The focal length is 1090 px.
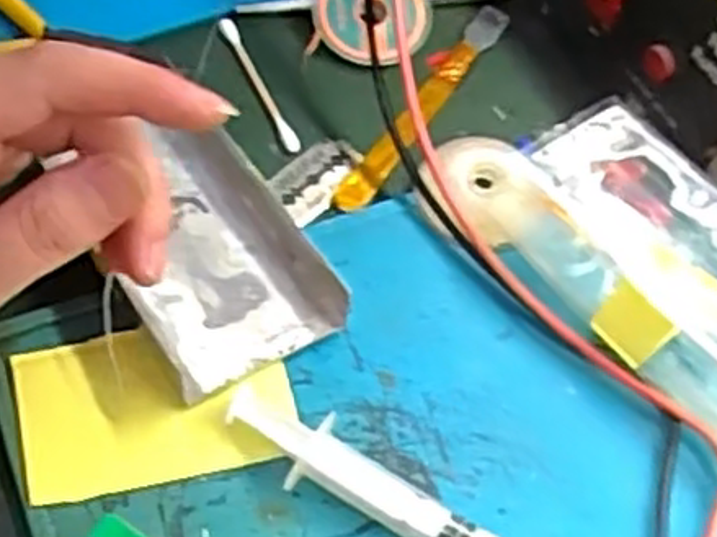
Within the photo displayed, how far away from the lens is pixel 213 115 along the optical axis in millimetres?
273

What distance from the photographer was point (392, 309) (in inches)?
14.20

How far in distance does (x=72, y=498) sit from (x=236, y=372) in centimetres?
6.2

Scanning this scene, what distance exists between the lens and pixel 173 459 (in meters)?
0.322

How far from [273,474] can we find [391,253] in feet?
0.296

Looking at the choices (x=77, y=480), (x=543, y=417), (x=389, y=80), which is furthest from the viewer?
(x=389, y=80)

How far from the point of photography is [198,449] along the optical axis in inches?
12.79

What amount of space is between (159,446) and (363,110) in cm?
15.3

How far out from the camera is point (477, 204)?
37.4 cm

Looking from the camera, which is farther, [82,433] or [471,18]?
[471,18]

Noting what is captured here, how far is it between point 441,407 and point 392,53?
150mm

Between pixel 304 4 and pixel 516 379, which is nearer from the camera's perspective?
pixel 516 379

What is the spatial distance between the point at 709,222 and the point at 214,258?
0.160 metres

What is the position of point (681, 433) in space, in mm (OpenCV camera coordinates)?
(99, 50, 343)

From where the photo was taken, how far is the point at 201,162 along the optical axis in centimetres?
37.9

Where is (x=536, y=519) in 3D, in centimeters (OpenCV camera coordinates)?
(5.2, 7.3, 32.6)

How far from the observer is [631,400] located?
0.349 m

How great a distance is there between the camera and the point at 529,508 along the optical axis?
1.078 ft

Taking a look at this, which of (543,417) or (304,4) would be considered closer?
(543,417)

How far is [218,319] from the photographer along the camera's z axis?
35.1 cm

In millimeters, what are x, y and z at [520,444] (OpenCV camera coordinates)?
(49, 54, 340)

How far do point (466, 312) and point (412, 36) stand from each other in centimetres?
12.3

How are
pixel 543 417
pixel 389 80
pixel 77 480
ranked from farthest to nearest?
pixel 389 80, pixel 543 417, pixel 77 480
